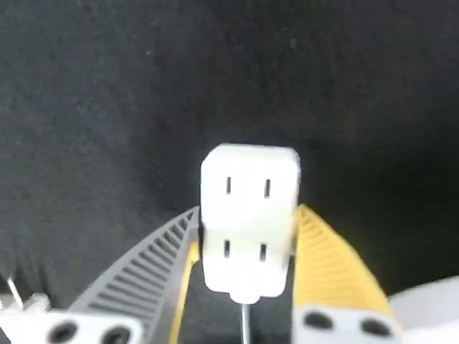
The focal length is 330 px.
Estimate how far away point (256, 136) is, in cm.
11.9
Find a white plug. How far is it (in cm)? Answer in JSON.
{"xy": [249, 182], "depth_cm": 10.6}
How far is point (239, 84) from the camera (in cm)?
11.7
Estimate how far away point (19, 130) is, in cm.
14.1
